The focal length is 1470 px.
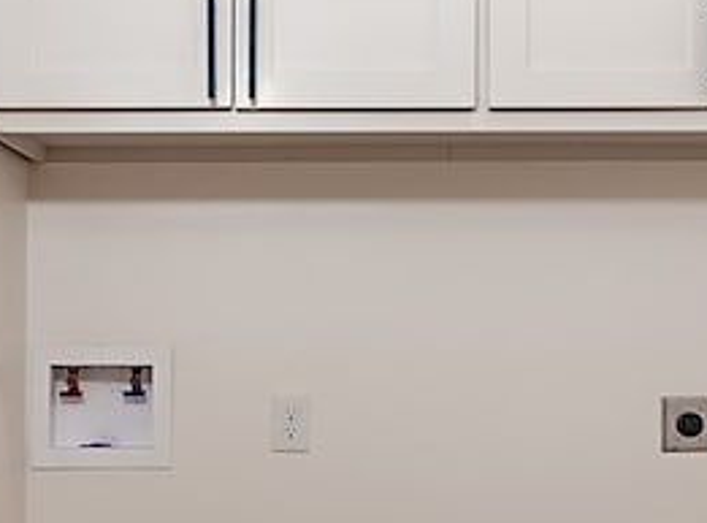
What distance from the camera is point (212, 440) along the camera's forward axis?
8.89 ft

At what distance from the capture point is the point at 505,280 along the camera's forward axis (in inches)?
106

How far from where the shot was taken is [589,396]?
267cm

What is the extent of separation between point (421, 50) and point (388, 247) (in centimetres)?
50

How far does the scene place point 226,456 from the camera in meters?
2.71

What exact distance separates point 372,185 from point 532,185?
292 millimetres

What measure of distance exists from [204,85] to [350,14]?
0.82 feet

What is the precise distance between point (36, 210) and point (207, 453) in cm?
53

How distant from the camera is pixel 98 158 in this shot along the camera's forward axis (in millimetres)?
2729

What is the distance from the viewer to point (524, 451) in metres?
2.67

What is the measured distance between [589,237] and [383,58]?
1.94ft

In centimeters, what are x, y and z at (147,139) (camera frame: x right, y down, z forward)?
(-33, -20, 246)

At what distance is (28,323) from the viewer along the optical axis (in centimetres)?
272

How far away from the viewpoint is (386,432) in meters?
2.69

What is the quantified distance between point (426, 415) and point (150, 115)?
755mm

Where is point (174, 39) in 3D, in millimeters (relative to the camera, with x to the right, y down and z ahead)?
(-269, -338, 2327)

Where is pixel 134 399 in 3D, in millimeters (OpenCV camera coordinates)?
(-396, 253, 2727)

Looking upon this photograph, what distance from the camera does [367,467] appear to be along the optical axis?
106 inches
